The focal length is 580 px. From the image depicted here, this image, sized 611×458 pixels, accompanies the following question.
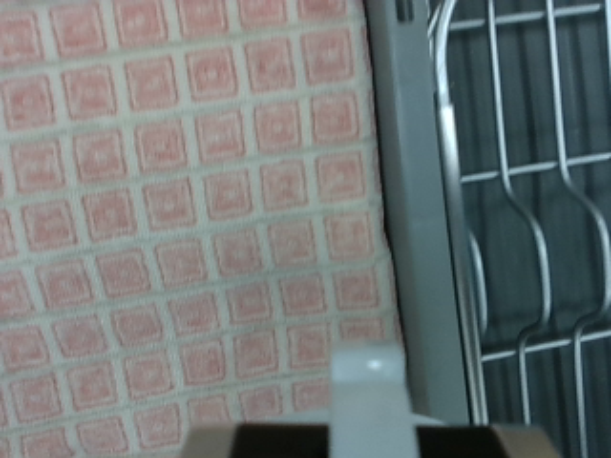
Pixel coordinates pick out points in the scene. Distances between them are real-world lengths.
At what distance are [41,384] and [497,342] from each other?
0.740 feet

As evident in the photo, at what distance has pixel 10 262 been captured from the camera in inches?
8.71

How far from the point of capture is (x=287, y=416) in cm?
24.6

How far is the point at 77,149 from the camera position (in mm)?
217

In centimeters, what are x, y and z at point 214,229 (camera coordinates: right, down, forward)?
(-3.9, 0.1, 22.8)

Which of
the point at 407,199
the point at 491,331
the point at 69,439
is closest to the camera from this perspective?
the point at 407,199

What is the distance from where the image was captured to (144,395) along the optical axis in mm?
238

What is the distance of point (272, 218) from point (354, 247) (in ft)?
0.11

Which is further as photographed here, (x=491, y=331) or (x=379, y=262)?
(x=491, y=331)

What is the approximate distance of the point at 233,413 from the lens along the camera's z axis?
0.785 feet

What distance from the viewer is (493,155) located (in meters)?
0.31

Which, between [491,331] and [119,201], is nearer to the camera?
[119,201]

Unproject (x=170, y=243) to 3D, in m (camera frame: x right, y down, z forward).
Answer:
(-0.056, 0.006, 0.227)

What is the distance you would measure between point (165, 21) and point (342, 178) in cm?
8.7

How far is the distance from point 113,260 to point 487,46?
211mm

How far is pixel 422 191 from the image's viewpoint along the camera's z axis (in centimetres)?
21.5

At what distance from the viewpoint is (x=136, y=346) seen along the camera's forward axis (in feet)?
0.77

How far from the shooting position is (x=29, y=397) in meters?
0.23

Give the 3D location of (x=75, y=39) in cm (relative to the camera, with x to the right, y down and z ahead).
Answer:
(-8.7, -6.8, 21.3)

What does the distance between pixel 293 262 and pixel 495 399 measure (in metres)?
0.16

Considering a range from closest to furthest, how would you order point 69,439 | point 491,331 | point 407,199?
point 407,199 → point 69,439 → point 491,331

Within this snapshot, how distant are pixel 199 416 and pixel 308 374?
0.05 metres
